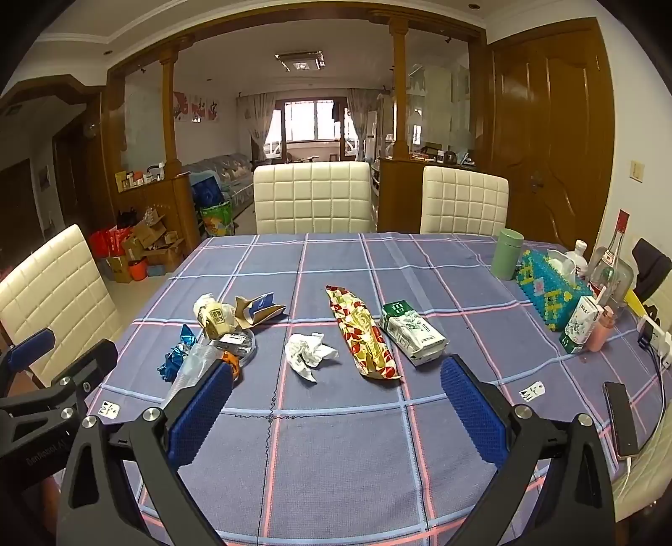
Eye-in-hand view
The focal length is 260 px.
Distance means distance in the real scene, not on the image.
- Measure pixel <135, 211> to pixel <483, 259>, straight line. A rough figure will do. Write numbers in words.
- two hundred eighty-three centimetres
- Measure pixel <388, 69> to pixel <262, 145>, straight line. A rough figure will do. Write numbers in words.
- three hundred thirty-six centimetres
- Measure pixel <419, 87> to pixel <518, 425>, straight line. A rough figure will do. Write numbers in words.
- two hundred sixty-two centimetres
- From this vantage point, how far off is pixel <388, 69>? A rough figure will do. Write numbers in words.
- three hundred twenty-nine centimetres
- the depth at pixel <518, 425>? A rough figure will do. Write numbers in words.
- six centimetres
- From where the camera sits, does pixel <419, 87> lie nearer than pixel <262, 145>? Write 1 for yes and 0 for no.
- 1
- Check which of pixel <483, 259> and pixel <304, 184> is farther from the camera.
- pixel <304, 184>
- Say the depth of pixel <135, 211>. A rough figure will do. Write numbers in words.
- one hundred ninety-three centimetres
